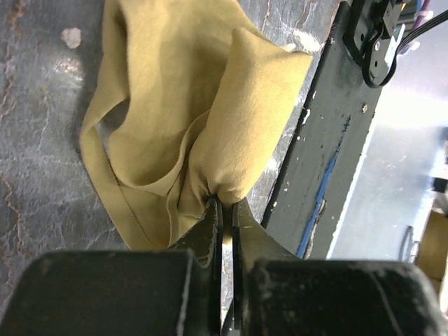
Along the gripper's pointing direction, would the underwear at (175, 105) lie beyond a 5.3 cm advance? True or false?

false

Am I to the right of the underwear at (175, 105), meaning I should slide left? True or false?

true

